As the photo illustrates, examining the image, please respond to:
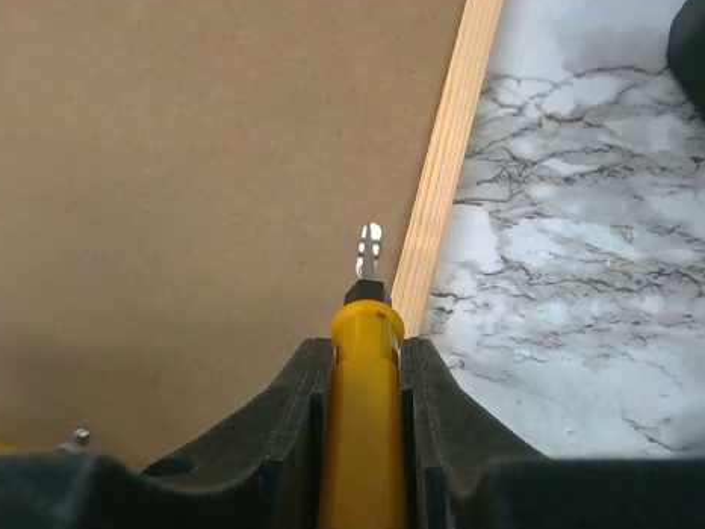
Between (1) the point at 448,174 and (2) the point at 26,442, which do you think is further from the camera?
(2) the point at 26,442

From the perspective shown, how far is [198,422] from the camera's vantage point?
25.4 cm

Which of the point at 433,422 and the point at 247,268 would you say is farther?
the point at 247,268

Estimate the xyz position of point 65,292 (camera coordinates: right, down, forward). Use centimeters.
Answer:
(-12.4, 1.2, 26.5)

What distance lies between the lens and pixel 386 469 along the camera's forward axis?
10.1cm

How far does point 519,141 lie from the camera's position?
0.253 meters

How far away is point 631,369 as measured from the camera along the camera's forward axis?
0.241 metres

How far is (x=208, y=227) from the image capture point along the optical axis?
0.258 metres

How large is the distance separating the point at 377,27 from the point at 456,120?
0.054m

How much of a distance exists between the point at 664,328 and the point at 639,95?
100 millimetres

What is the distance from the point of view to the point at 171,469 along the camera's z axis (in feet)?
0.239

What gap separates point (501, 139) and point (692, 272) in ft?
0.323

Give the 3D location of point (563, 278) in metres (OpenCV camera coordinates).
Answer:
(0.090, 0.006, 0.247)

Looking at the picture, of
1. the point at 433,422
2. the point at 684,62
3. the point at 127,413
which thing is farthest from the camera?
the point at 127,413

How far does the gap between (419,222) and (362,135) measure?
46 mm

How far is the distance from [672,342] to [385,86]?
0.532ft

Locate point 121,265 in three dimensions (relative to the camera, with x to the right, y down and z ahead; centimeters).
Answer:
(-9.9, 0.0, 26.3)

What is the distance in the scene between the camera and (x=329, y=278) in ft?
0.819

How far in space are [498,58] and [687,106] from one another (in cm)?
8.3

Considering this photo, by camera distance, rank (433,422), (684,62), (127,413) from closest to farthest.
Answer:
1. (433,422)
2. (684,62)
3. (127,413)

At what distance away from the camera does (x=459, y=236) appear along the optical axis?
0.254 meters

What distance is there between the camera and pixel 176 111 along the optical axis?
0.865 feet
